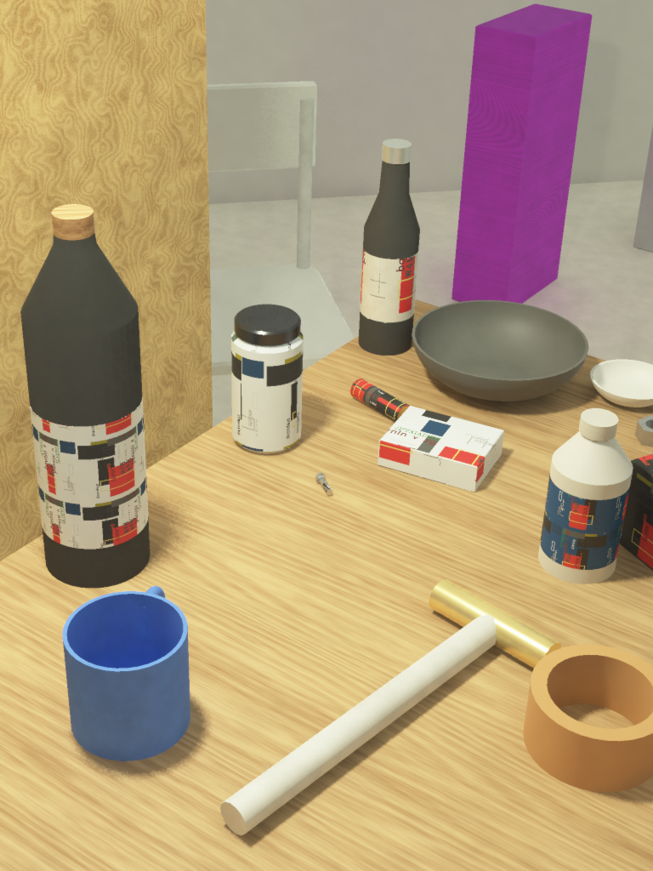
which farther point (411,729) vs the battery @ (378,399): the battery @ (378,399)
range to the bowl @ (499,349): 1.5 m
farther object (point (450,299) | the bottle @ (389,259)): point (450,299)
